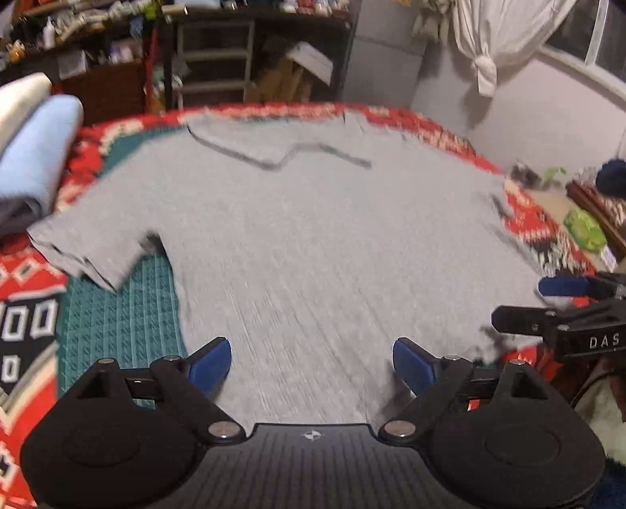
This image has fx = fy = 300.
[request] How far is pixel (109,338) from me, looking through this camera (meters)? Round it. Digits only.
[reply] 0.15
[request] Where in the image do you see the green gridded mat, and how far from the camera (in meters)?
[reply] (117,326), 0.16 m
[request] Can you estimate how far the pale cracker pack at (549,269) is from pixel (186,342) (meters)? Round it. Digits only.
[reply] not in frame
